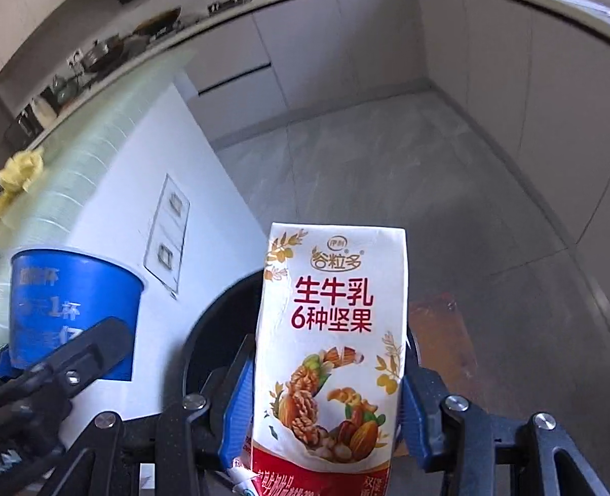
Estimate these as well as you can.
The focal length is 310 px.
Give the depth of the point at <158, 32> relative to the camera. Answer in feet. Tell me briefly.
4.5ft or so.
Roughly how far is the point at <158, 32> from the point at <438, 274> in the actual scene (feet)? Tell me briefly.
Best guess: 6.5ft.
Say the depth of the point at <337, 90>. Answer in feet. Tell me briefly.
I'd estimate 5.4ft.
I want to know how far the point at <381, 84> is from the camera. Answer in feet. Tell me briefly.
Depth: 5.3ft.
Is the point at <438, 274> more than 5ft from where the picture was taken?
no
